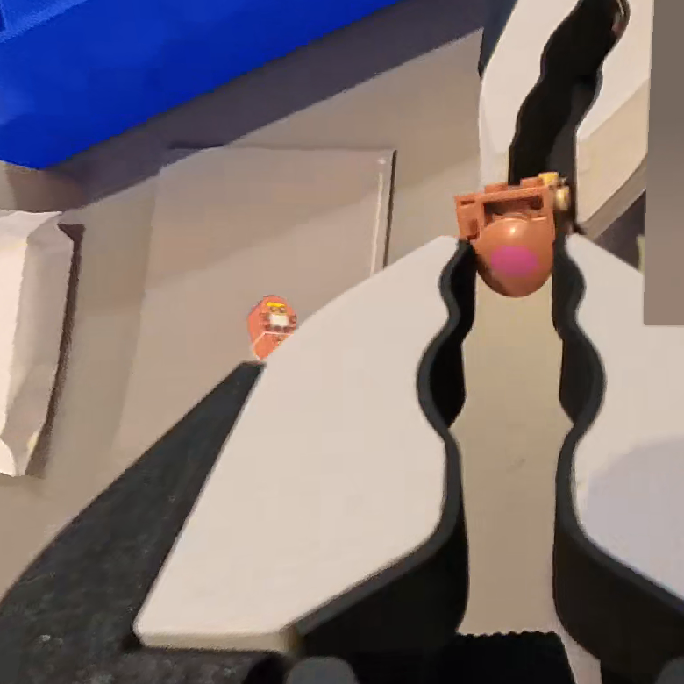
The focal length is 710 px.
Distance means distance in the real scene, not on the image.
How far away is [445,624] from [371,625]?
1.1cm

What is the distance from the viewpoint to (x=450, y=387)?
0.344 ft

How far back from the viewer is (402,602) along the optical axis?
71 mm

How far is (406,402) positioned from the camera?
8.9cm

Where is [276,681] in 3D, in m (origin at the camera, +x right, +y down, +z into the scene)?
(-0.005, 0.030, 0.067)

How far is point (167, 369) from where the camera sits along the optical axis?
383 mm

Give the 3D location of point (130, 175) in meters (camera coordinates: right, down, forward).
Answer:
(-0.104, -0.089, 0.404)

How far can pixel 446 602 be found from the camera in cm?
7.6

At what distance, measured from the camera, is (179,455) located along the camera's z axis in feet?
0.29

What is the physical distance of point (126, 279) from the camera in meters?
0.40

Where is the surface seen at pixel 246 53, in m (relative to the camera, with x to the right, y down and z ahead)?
(-0.042, -0.141, 0.357)

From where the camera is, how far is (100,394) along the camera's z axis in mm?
402

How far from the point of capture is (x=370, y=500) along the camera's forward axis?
0.08 m
